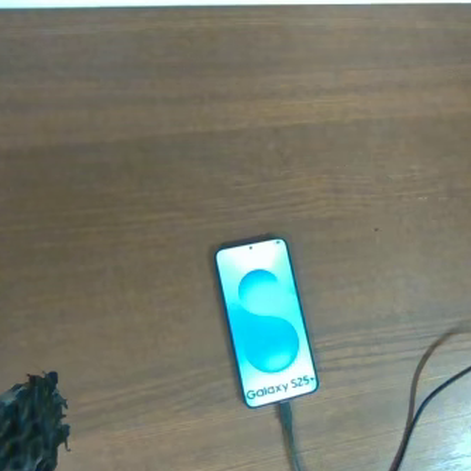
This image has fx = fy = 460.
how much to nudge the hand left or right for the phone 11 mm to the left
How deep is the phone relative to the fingertips, in the gripper's pointing direction? 298 mm
